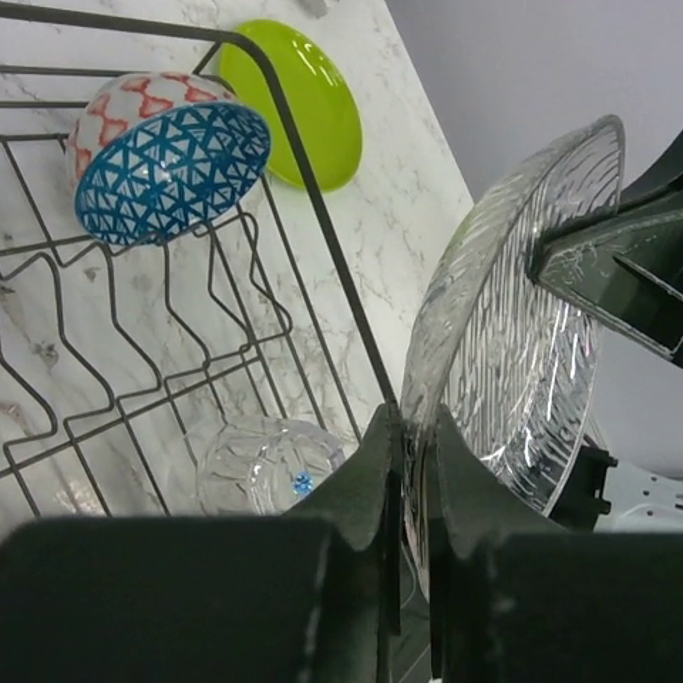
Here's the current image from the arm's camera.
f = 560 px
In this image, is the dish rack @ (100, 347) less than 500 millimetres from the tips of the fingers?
Yes
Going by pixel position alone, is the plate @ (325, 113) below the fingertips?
No.
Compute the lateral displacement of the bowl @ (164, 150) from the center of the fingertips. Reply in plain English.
Estimate: 160 millimetres to the left.
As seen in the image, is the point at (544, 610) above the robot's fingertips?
No.
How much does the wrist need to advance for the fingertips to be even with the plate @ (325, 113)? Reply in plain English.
It's 414 millimetres.
